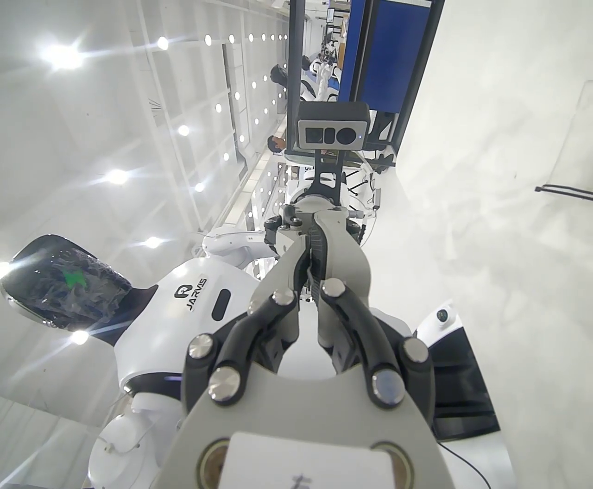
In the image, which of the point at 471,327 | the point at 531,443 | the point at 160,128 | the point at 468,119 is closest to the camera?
the point at 531,443

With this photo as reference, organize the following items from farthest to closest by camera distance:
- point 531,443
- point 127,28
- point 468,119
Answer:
point 127,28, point 468,119, point 531,443

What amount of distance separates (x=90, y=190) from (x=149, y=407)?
12.482 ft

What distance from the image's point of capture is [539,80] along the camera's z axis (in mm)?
230

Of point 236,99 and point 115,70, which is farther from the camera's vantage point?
point 236,99

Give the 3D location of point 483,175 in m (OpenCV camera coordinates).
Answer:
(0.247, -0.082, 0.306)

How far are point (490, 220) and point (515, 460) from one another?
26.3 cm

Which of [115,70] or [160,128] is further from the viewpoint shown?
[160,128]

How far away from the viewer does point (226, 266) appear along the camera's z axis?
52.0 cm

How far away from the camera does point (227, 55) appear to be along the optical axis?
15.912 feet

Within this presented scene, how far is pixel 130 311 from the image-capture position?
441 millimetres

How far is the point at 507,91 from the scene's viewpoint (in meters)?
0.28

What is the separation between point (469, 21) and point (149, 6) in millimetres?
4906

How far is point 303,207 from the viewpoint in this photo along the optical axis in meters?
0.22

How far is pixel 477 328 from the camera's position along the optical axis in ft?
0.92

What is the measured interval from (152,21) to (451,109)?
492.2 cm

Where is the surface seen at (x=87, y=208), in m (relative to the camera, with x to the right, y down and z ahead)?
(-3.052, -0.368, 2.846)

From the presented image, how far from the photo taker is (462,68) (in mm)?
384

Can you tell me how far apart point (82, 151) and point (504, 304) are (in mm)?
4168

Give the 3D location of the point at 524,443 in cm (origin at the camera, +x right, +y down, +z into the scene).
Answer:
(21.0, 20.3, 19.1)

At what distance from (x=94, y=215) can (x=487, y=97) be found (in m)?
4.22

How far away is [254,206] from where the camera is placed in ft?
20.11

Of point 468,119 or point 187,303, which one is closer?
point 468,119
